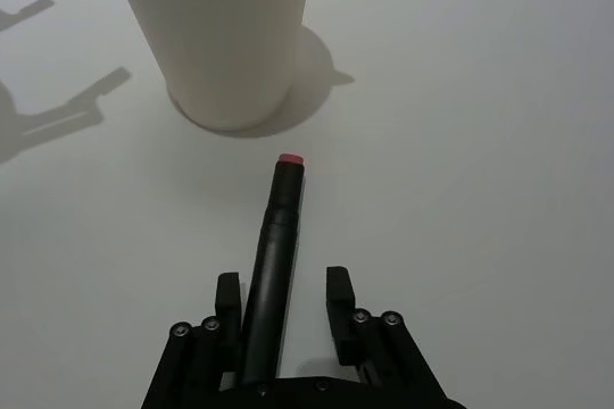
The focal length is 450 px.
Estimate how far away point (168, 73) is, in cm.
20.6
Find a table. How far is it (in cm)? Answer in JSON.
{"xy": [504, 110], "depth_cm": 24.2}
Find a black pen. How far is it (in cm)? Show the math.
Location: (272, 251)
Opposite edges: (253, 269), (293, 275)
Size in pixels = √((293 − 253)² + (275 − 269)²) = 40 px
Actual size ≈ 1.6 cm
Distance from the camera = focal length × actual size ÷ size in pixels = 450 × 1.6 ÷ 40 = 18.0 cm
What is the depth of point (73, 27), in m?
0.274
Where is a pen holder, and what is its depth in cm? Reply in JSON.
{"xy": [216, 3], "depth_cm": 15.5}
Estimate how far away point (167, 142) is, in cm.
23.0
